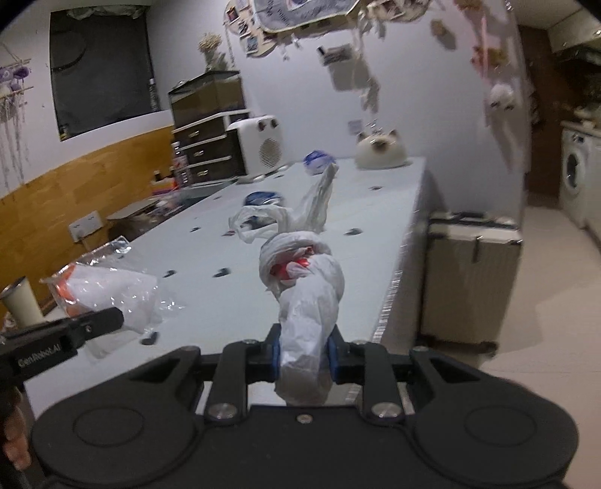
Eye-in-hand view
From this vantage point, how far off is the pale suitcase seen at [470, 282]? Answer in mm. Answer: Around 860 millimetres
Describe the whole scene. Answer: A black gripper holds a twisted white plastic bag in front of a long white table with dark spots on it. Various household items sit along the table, and a piece of luggage stands on the floor beside it. Decorations hang on the pale wall behind, and a washing machine is visible in the background on the right.
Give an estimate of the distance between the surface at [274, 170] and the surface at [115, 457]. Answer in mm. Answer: Around 1089 millimetres
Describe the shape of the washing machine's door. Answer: Round, like a porthole.
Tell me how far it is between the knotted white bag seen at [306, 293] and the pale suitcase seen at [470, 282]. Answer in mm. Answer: Around 931 millimetres
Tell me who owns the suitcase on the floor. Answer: The photo doesn't show who owns the suitcase.
